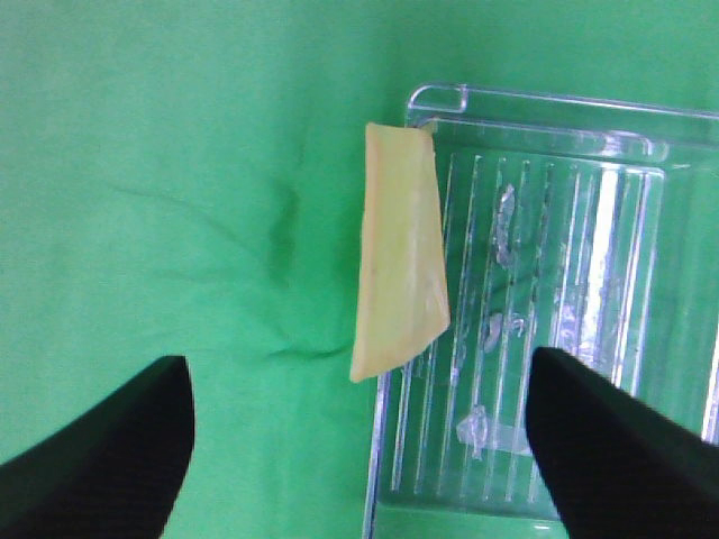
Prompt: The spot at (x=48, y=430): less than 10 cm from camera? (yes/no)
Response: No.

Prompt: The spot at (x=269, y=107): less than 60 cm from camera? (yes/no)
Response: Yes.

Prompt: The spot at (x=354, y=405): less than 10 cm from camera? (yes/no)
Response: No.

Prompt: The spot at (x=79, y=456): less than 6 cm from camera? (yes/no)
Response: No.

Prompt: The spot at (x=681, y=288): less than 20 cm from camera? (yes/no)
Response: No.

